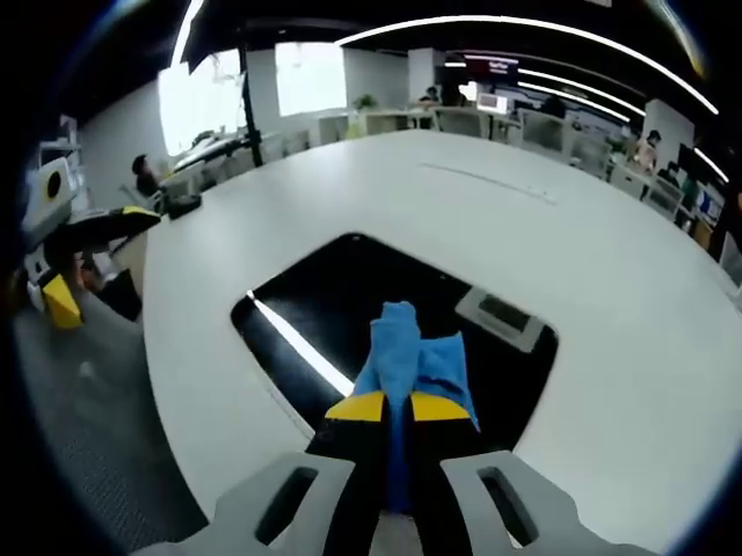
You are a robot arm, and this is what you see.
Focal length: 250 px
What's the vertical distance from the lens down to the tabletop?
14.3 centimetres.
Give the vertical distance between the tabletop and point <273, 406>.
0.0 centimetres.
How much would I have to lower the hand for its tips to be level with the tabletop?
1.5 centimetres.
